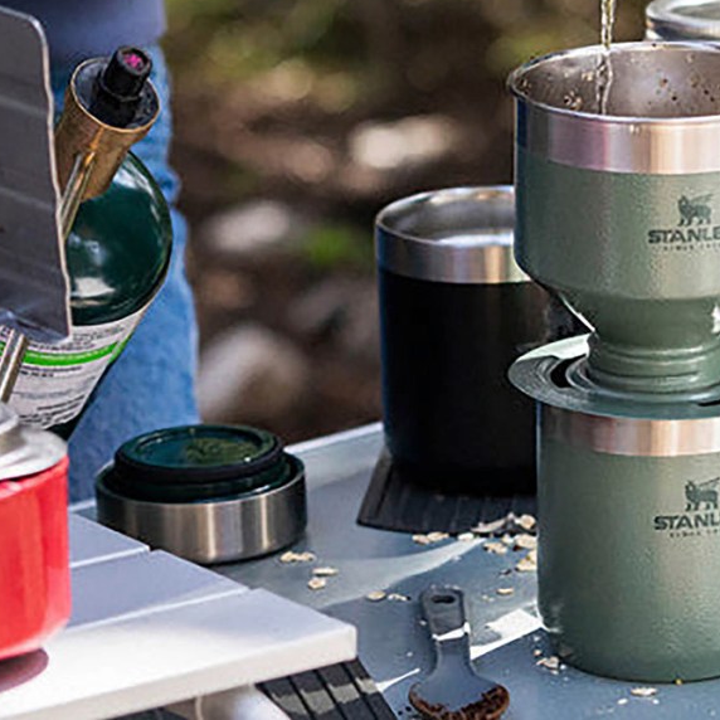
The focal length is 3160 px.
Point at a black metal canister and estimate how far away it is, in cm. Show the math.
Location: (457, 341)
Opposite edges: (450, 189), (470, 494)
Apparent size = √((470 - 450)² + (494 - 189)²) = 306 px
Real size ≈ 11.8 cm
Depth = focal length × real size / apparent size = 3160 × 11.8 / 306 = 121.9 cm
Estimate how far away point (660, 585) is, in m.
1.062
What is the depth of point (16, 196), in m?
0.910
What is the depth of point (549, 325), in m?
1.219
